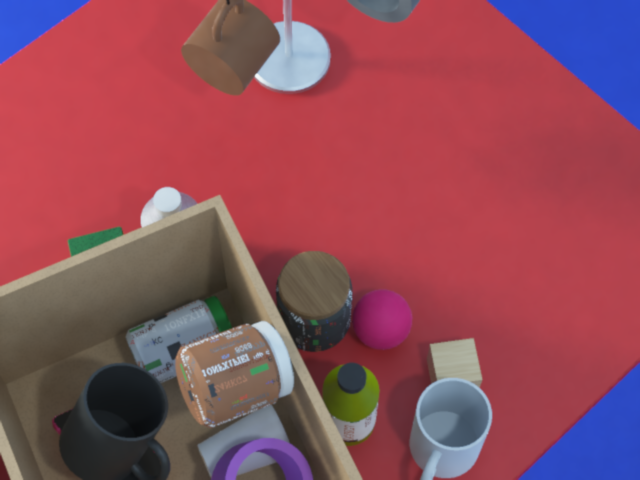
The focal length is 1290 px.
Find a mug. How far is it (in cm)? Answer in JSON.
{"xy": [231, 45], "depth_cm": 143.0}
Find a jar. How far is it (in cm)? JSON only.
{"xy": [234, 373], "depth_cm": 124.9}
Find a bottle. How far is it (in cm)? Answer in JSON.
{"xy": [352, 401], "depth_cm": 135.5}
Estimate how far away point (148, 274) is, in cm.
141.3
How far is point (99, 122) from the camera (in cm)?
164.2
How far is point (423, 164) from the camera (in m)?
1.618
